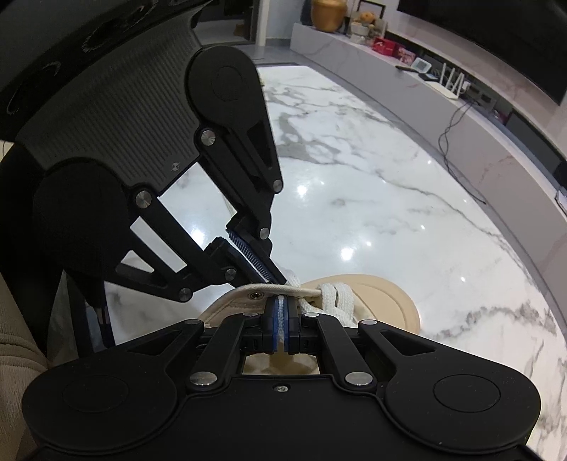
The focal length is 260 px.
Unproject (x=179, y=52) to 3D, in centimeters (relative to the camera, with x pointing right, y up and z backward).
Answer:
(-4.2, 7.7, -8.4)

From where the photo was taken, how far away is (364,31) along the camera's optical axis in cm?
150.5

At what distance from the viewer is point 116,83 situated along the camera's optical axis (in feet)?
0.229

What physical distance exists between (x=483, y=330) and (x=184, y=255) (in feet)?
1.150

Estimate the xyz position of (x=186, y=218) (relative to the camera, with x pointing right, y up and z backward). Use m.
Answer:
(-0.113, 0.024, -0.304)

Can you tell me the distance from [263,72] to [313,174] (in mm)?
438

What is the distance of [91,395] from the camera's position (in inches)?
1.54

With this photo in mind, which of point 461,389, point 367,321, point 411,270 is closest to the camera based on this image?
point 461,389

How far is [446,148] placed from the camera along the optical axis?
4.051ft

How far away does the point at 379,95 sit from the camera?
1528 mm

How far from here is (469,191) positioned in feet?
3.687

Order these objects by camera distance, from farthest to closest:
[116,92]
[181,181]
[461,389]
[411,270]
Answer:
[181,181]
[411,270]
[116,92]
[461,389]

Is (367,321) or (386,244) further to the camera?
(386,244)

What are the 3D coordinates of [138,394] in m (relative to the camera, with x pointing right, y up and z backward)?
(-0.031, -0.034, -0.045)

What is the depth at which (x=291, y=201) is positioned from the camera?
13.28 inches

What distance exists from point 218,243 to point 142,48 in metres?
0.101

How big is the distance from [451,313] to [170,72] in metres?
0.346

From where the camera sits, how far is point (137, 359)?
60 mm

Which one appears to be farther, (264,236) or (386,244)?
(386,244)

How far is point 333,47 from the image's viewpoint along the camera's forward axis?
5.533 ft

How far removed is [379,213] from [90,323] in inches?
29.29

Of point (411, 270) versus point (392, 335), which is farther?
point (411, 270)
